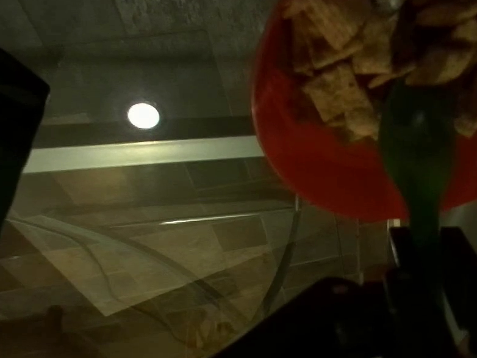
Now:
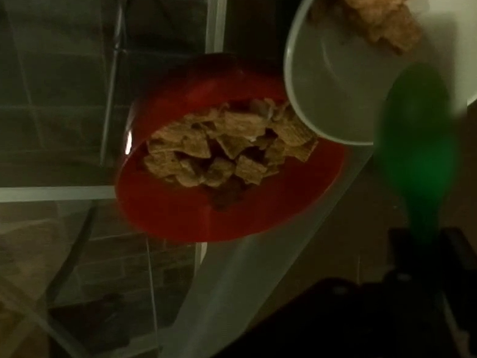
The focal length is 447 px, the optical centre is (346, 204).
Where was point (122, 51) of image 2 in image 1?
hidden
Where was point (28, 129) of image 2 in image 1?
[240, 162]
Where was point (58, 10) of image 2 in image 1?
[255, 44]
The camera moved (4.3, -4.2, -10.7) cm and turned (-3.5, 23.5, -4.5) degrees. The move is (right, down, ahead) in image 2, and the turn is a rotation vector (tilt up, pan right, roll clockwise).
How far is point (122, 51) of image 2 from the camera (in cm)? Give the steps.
Match in image 1: hidden, so can't triangulate
Estimated depth: about 103.9 cm
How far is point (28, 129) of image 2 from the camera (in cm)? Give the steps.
Match in image 1: (240, 162)
Lens distortion: small
Without the rotation = (240, 162) rotated by (3.5, -23.5, 4.5) degrees = (15, 103)
Shift in y = 103 - 129 = -26 px
Pixels from centre = 103 - 204 = -101 px
Depth = (focal length * move down - pixels from centre * move ahead) / shift = (447 * (-4.2) - (-101) * (-10.7)) / (-26) = (-1877.4 - 1080.7) / (-26) = -2958.1 / (-26) = 113.8 cm
